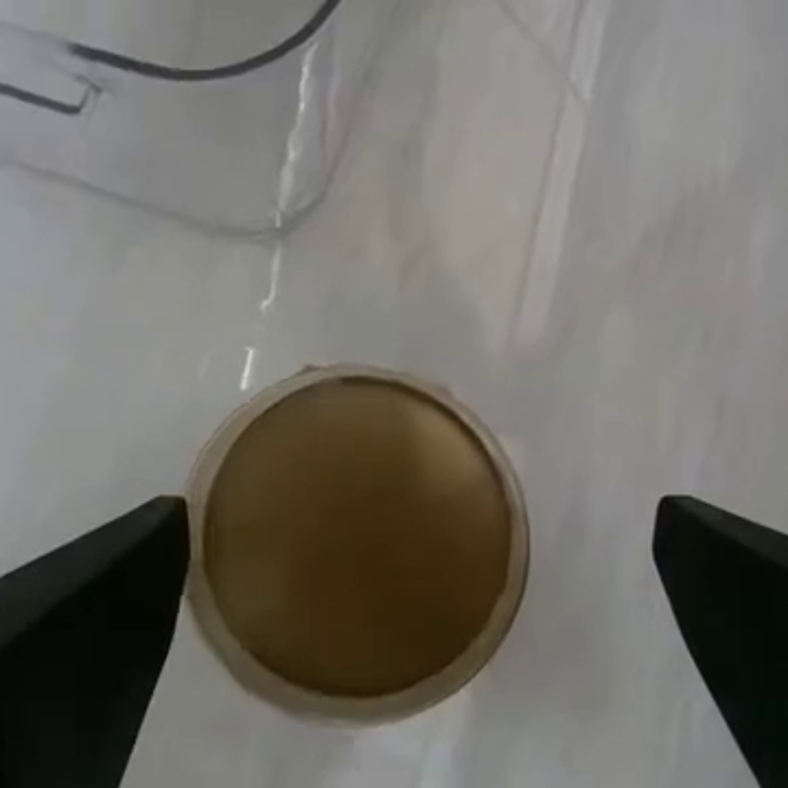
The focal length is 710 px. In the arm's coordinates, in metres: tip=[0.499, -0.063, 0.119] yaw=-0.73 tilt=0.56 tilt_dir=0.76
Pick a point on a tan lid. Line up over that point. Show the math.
Tan lid: at (357, 511)
Spot straight below the gripper: (418, 527)
Gap right in the picture ≈ -0.010 m
Gap up in the picture ≈ 0.003 m
Picture right, in the arm's axes = (cos(yaw), sin(yaw)) = (cos(-0.73), sin(-0.73)) = (0.745, -0.667)
Picture up, in the arm's axes = (-sin(yaw), cos(yaw)) = (0.667, 0.745)
Move = gap right · picture right + gap up · picture up = -0.010 · (0.745, -0.667) + 0.003 · (0.667, 0.745) = (-0.005, 0.009) m
Target = tip + move = (0.499, -0.063) + (-0.005, 0.009) = (0.494, -0.054) m
Length of the move = √((-0.005)² + 0.009²) = 0.010 m
Lined up before moving (within 0.02 m)? 0.010 < 0.02, so yes
